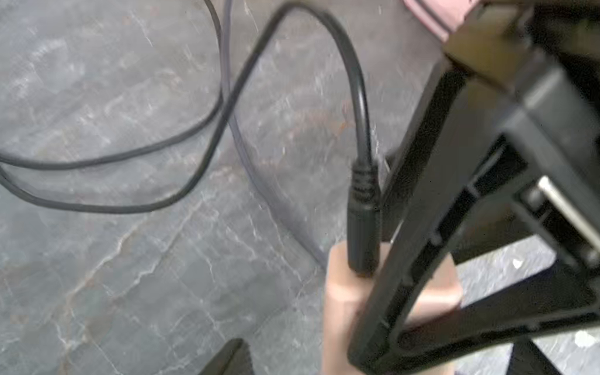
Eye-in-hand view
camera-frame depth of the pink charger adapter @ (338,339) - 12.0 centimetres.
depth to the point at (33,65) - 28.6 centimetres.
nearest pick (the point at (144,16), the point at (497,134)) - The point at (497,134).
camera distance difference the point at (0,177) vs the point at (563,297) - 16.6 centimetres.
